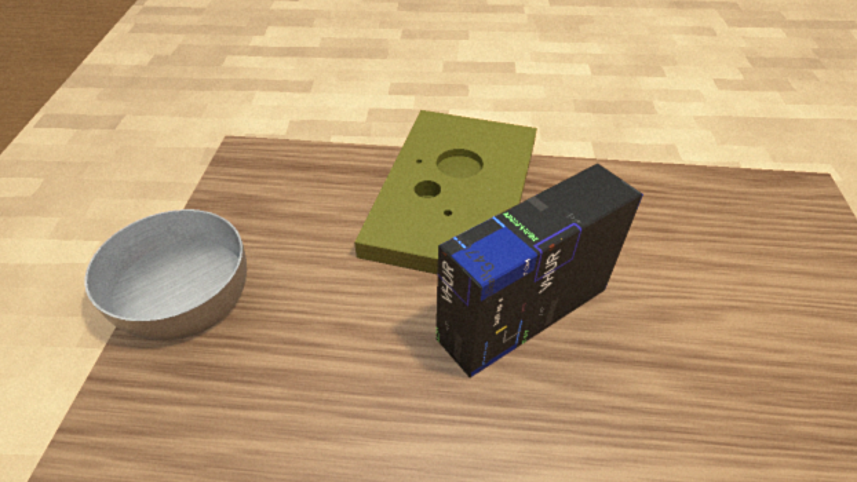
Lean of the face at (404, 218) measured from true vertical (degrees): 90 degrees
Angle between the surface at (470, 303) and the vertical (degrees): 0 degrees
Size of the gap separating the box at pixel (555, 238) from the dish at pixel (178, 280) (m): 0.103 m
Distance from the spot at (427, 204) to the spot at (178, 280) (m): 0.145 m
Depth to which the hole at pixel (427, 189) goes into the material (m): 0.012 m
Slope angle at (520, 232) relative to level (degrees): 0 degrees
